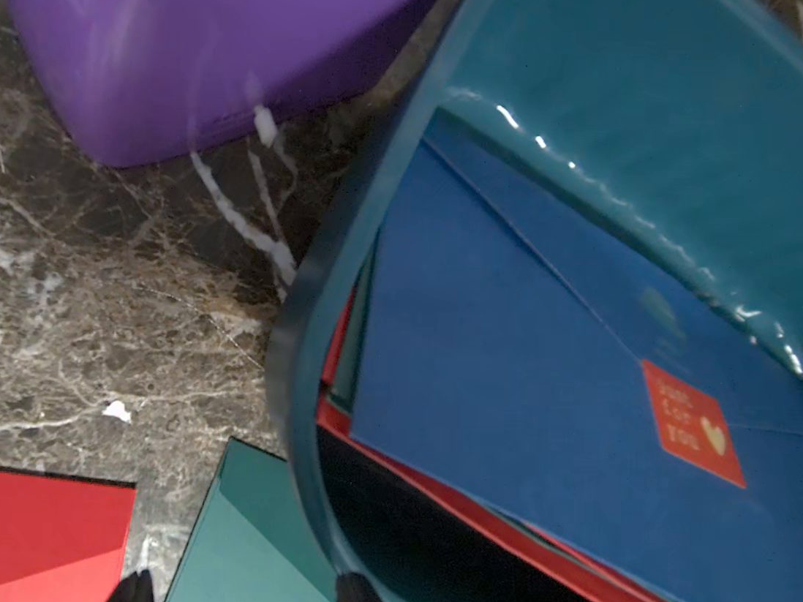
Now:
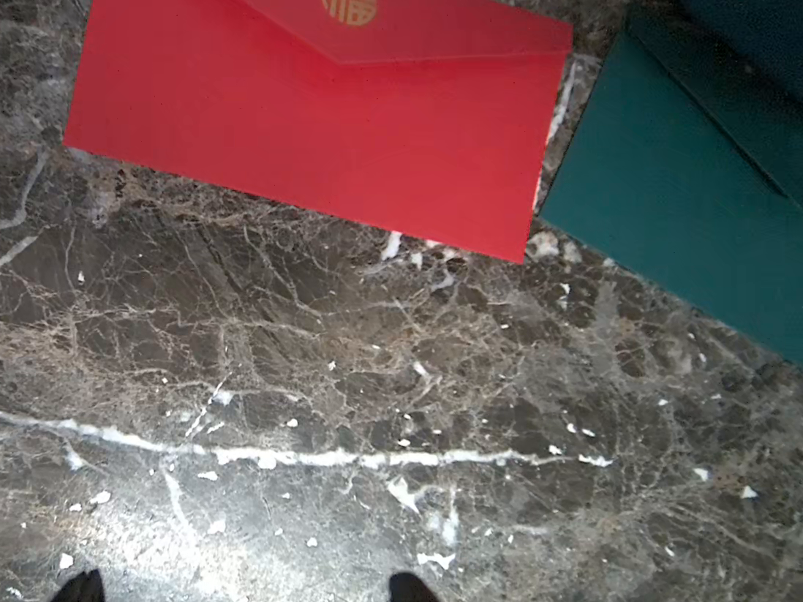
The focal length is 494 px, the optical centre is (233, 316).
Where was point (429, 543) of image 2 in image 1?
out of view
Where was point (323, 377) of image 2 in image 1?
out of view
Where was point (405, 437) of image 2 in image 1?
out of view
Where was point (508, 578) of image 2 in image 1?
out of view
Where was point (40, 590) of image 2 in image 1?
out of view
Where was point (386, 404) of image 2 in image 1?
out of view
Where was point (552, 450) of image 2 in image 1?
out of view
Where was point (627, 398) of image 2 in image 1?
out of view
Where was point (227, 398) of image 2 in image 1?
out of view
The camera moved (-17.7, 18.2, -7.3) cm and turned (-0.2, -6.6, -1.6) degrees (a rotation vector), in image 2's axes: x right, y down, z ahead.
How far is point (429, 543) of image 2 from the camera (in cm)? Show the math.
Match in image 1: out of view, so can't triangulate
Depth ≈ 23.7 cm
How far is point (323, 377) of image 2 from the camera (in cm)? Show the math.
Match in image 1: out of view, so can't triangulate
Depth ≈ 23.0 cm
